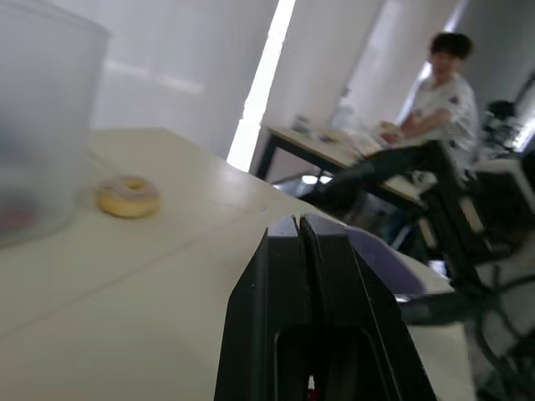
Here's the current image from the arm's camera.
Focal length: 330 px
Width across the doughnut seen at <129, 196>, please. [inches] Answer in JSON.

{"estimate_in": 3.4}

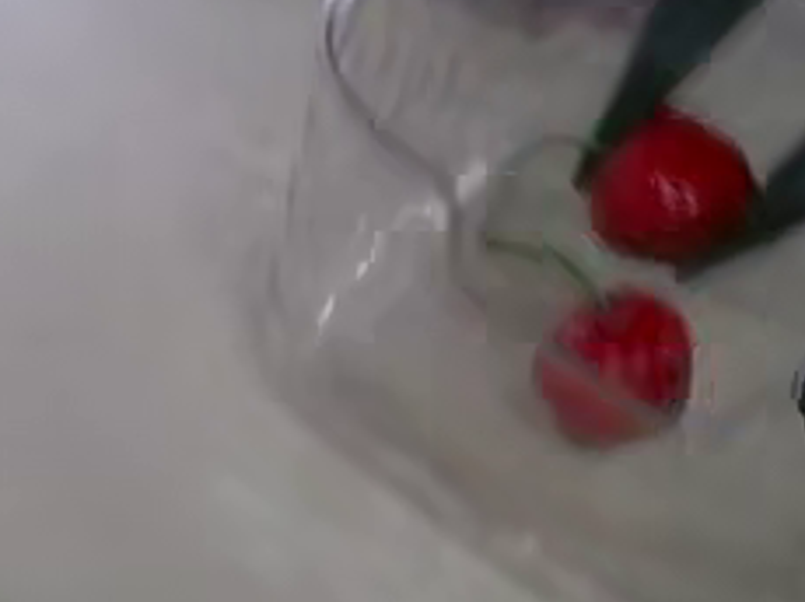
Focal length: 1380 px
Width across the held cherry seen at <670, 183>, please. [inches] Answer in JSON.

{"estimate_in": 1.2}

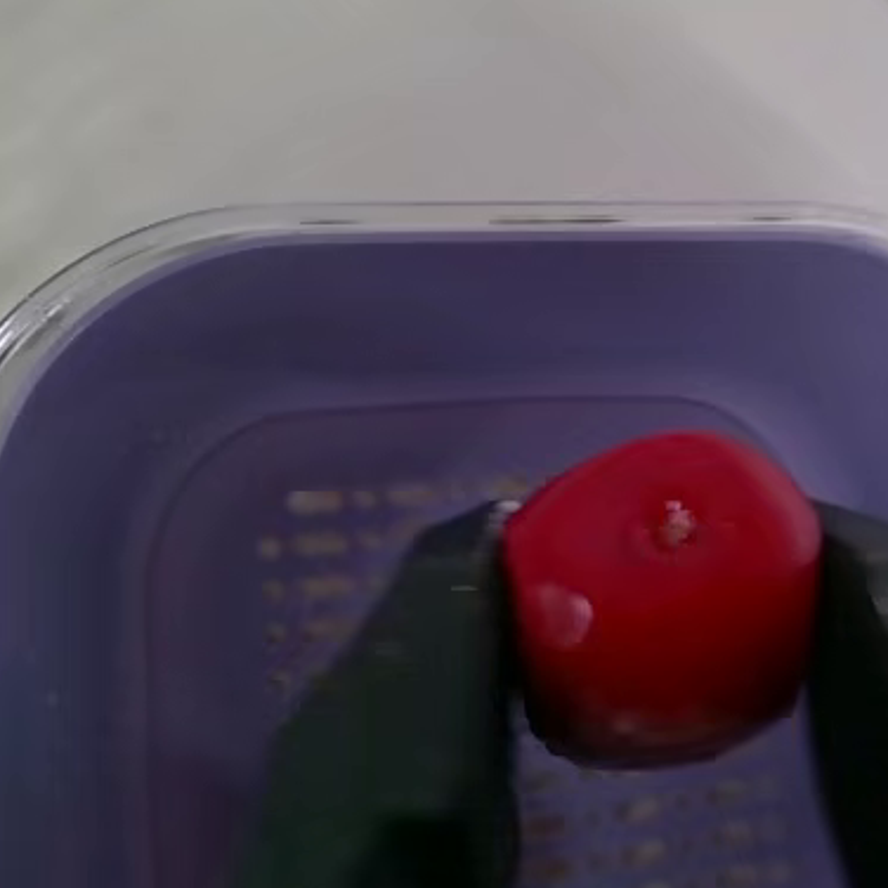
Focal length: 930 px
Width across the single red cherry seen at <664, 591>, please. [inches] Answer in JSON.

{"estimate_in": 1.0}

